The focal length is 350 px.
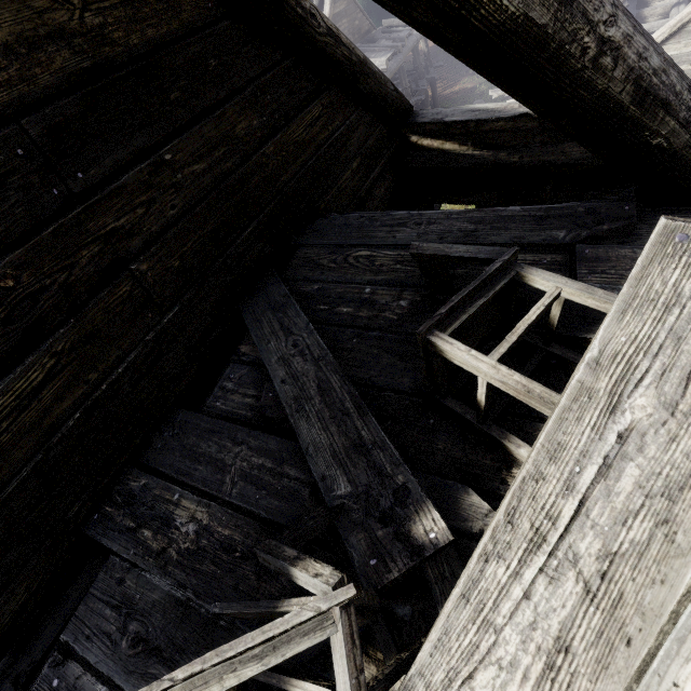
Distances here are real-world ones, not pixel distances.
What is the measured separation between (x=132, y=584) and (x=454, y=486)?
62.7 inches

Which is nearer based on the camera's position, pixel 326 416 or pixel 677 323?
pixel 677 323

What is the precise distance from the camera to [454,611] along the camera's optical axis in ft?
3.01

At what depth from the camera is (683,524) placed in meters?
0.75

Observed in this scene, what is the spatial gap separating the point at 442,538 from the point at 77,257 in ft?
6.82

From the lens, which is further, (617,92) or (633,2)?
(633,2)

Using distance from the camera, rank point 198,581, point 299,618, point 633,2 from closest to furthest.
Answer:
point 299,618 → point 198,581 → point 633,2

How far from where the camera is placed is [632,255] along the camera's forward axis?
1.94 m

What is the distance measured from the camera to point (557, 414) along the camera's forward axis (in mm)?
947

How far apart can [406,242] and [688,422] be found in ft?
6.66

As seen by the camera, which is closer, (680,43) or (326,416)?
(326,416)

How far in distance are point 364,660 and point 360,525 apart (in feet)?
1.46

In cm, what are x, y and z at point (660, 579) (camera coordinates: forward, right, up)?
(74, 68, -50)

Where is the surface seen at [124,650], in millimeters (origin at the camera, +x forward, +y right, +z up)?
(1501, -959, -1325)

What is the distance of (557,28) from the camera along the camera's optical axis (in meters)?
1.37

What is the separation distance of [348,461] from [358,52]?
3.87 m

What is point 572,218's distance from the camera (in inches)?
87.4

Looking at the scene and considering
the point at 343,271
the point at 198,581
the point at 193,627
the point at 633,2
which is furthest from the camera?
the point at 633,2

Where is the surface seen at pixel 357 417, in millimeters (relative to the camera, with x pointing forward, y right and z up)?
(1684, 61, -350)

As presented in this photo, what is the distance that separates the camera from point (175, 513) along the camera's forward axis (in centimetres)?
179

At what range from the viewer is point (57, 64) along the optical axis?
60.9 inches

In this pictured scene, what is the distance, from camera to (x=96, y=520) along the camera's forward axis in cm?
188

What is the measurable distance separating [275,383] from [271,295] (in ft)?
2.69
